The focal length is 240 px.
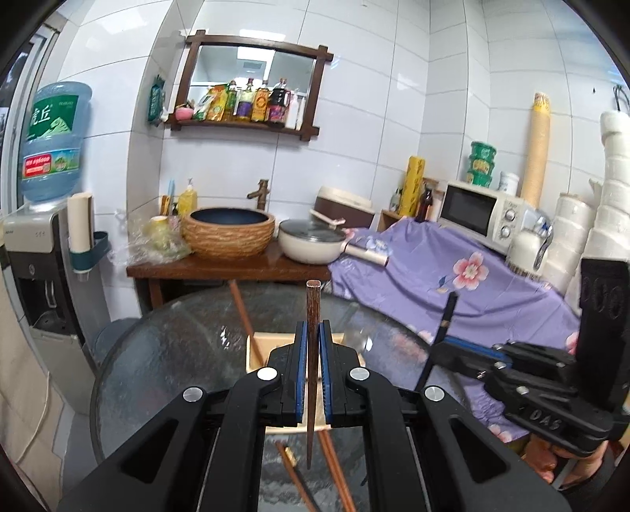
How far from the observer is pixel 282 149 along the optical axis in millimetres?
1123

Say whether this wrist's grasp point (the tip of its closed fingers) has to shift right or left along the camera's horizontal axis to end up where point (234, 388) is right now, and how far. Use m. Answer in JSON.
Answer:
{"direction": "left", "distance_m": 0.027}

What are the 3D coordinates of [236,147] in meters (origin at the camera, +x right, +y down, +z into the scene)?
(-0.386, -0.577, 1.048)

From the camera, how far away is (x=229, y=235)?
79.1 cm

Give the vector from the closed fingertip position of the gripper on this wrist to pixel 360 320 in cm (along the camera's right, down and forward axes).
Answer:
(12.7, 11.9, 52.9)

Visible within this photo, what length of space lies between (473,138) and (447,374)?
1.259 meters

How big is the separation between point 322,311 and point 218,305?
288 millimetres

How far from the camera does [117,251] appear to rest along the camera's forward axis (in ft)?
2.176

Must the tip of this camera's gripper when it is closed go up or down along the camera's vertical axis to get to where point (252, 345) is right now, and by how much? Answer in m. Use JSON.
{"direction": "down", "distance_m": 0.068}

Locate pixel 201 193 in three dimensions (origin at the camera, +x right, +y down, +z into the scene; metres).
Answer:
(-0.570, -0.356, 1.080)

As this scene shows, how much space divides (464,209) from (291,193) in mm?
878

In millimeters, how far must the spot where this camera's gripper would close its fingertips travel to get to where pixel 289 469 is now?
280

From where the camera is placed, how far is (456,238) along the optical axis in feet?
3.132

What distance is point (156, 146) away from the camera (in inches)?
32.99

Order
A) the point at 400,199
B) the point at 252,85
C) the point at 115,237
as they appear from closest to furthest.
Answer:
the point at 115,237, the point at 252,85, the point at 400,199

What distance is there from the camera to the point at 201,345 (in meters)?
0.458

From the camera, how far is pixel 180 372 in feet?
1.228

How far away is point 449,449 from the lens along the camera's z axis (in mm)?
40

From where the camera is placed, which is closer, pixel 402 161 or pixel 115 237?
pixel 115 237

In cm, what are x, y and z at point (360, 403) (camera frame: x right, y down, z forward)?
(1.5, 4.5, 6.8)

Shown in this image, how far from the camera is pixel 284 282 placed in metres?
0.901

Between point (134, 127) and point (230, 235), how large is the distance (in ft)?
1.839

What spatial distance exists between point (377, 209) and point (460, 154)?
2.041 feet

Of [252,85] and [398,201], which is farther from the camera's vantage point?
[398,201]

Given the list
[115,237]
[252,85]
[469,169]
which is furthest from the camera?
[469,169]

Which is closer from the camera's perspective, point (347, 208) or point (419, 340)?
point (419, 340)

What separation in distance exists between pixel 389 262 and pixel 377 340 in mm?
439
